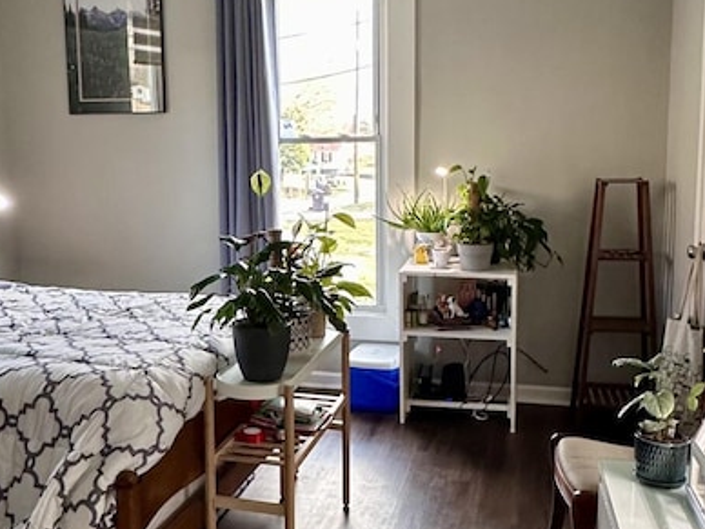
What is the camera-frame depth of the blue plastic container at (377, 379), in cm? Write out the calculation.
Edges: (374, 343), (374, 416)
True span across the line of sight ≈ 37.3 cm
Span in the image = 416 - 343 = 73 px
Focal length ≈ 810 px
Depth = focal length · true span / span in the image = 810 · 37.3 / 73 = 413.9 cm
